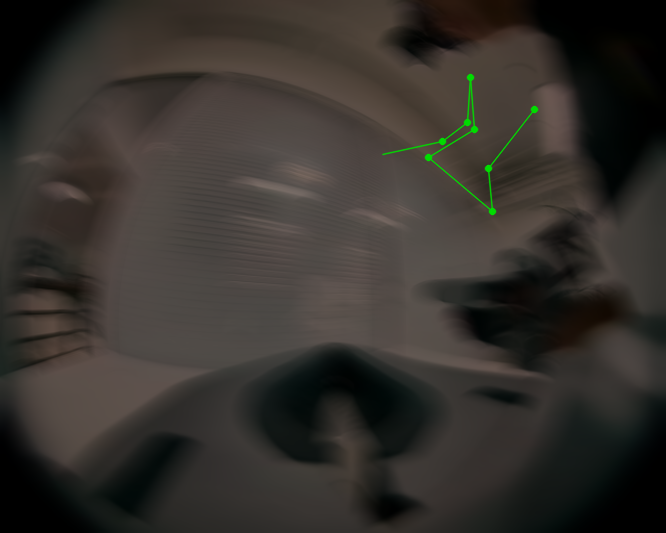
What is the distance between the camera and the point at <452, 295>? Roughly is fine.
0.14 metres
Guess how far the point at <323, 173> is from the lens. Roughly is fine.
0.64 metres
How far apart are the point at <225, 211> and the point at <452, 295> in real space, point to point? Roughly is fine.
0.59 metres
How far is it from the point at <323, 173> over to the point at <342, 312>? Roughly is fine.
0.59 metres
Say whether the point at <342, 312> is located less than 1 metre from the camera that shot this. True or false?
true
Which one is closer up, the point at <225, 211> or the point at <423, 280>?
the point at <225, 211>
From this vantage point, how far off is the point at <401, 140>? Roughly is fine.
1.05 metres
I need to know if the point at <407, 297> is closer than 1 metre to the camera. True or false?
true
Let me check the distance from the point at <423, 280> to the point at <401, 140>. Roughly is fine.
1.17 metres
